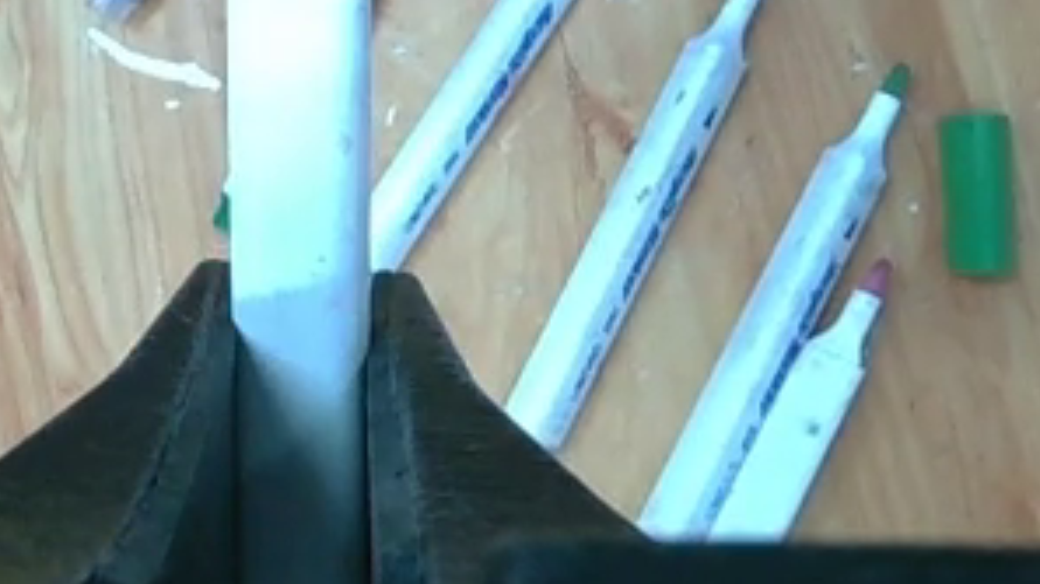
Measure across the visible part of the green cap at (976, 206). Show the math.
True size ≈ 3.0 cm
Endpoints: (976, 113), (976, 274)
Size in pixels = 274 − 113 = 161 px
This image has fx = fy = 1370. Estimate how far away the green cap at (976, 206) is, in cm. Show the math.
Distance = focal length × true size ÷ size in pixels = 1370 × 3.0 ÷ 161 = 25.5 cm
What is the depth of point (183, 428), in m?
0.099
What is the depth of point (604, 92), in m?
0.282
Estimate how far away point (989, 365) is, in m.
0.260
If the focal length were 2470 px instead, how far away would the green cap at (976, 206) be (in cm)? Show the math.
Distance = focal length × true size ÷ size in pixels = 2470 × 3.0 ÷ 161 = 46.0 cm
